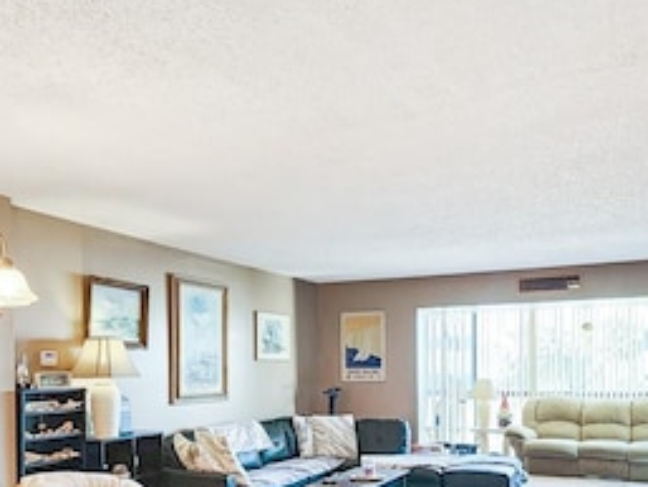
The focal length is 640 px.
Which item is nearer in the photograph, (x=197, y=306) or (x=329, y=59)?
(x=329, y=59)

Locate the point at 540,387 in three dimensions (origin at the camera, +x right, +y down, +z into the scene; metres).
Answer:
(3.09, 2.08, 8.70)

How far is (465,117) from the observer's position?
313 centimetres

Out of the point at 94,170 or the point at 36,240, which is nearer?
the point at 94,170

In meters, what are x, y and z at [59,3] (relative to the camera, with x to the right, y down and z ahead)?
(-0.81, -0.70, 2.25)

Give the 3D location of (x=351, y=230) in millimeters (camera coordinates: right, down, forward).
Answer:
(251, -40, 5534)

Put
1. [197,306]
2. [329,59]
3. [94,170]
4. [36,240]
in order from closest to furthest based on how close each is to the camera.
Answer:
1. [329,59]
2. [94,170]
3. [36,240]
4. [197,306]

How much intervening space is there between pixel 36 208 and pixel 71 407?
1422mm

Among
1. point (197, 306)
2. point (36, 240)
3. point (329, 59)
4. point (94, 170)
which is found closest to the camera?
point (329, 59)

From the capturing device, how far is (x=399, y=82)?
2759 mm

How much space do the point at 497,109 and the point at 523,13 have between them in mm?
802

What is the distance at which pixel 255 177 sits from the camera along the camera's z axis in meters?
4.06

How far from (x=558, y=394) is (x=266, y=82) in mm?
7122

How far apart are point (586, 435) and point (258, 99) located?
262 inches

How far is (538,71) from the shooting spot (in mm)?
2669

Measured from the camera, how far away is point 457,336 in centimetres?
899

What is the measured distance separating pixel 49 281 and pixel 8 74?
245cm

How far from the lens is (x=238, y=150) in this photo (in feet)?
11.7

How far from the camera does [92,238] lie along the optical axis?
5.30 meters

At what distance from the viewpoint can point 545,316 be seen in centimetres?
884

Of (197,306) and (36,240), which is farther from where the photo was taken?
(197,306)

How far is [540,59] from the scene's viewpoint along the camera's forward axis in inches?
101

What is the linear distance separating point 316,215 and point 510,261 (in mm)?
2964
